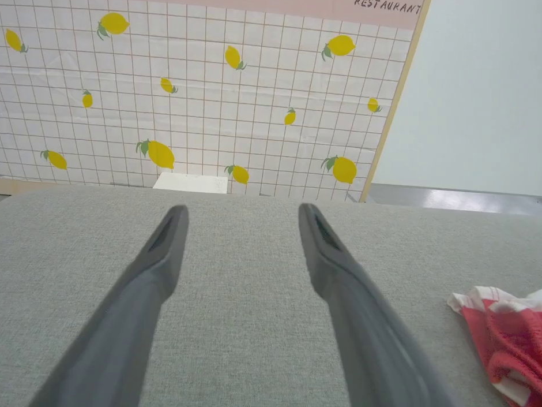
camera-to-point at x=345, y=63 minus camera-to-point at x=398, y=248 in millimetres?
Answer: 439 millimeters
nearer the camera? the point at x=428, y=124 or the point at x=478, y=265
Answer: the point at x=478, y=265
Pick the farther one: the point at x=450, y=183 or the point at x=437, y=67.
Answer: the point at x=450, y=183
Need depth of the point at x=355, y=167 from the camera. Answer in millimetres.
Answer: 935 millimeters
Kindly provide the distance between the point at x=478, y=265 and the point at x=428, y=124. Answer in millimetres.
Answer: 907 millimeters
